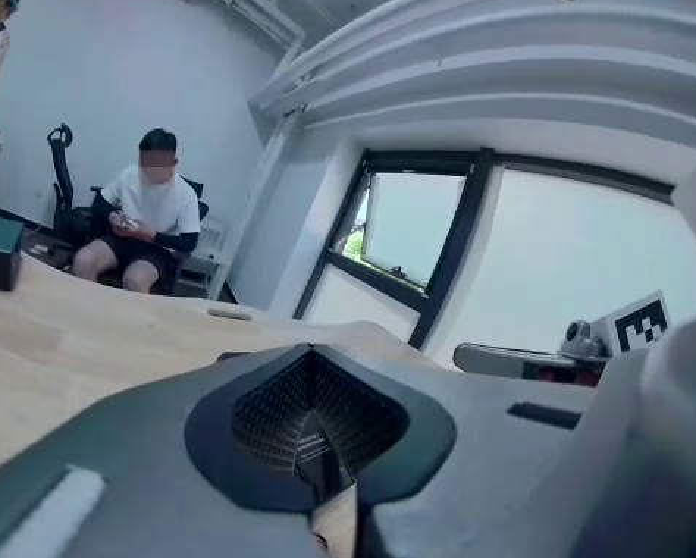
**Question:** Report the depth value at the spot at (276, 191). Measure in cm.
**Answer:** ~188.7 centimetres.

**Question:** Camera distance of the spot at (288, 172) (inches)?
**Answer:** ~71.9 inches.

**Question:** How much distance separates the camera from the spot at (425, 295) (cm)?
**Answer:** ~115.0 centimetres.

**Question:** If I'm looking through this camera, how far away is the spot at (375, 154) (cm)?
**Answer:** ~151.7 centimetres.

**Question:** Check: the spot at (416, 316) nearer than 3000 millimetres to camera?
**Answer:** Yes.

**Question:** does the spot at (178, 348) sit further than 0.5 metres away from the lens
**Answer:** No.

